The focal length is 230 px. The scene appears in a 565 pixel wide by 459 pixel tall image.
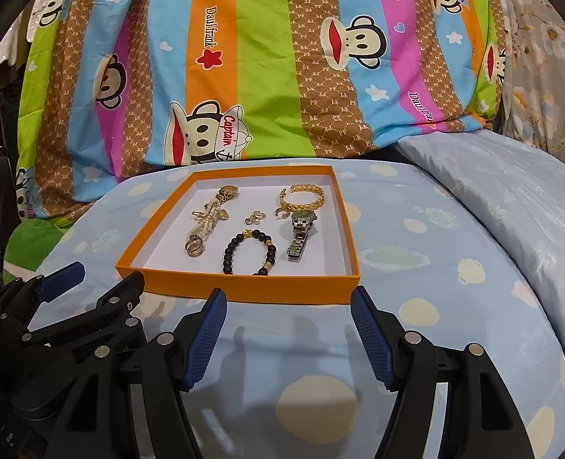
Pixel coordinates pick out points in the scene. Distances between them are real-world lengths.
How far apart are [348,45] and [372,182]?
45.0 centimetres

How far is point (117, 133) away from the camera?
1.676 feet

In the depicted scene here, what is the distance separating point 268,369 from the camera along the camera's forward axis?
13.0 centimetres

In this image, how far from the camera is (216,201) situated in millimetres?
296

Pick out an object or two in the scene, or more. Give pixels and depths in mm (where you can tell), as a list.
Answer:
- silver watch (301, 233): 226 mm
- blue spotted cloth (419, 266): 189 mm
- dark bead bracelet (249, 253)
- pale blue quilt (513, 191)
- orange box (242, 286): 162 mm
- gold bangle (302, 199)

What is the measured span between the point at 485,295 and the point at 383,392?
137mm

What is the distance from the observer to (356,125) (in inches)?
17.41

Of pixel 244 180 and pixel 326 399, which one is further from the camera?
pixel 244 180

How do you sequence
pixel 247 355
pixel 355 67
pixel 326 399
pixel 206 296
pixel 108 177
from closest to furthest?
pixel 326 399, pixel 247 355, pixel 206 296, pixel 355 67, pixel 108 177

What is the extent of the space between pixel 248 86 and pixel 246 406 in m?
0.584

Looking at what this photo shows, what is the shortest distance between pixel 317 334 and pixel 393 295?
0.233 feet

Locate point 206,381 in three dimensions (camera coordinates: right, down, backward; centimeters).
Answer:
(-5.0, 9.8, -12.2)

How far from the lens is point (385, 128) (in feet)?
1.455

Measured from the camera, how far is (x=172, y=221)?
270 millimetres

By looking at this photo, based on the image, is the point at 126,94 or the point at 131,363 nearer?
the point at 131,363

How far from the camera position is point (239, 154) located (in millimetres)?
488

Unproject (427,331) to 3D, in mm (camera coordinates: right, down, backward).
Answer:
(107, 75, -136)

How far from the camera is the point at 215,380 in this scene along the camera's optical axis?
0.124m
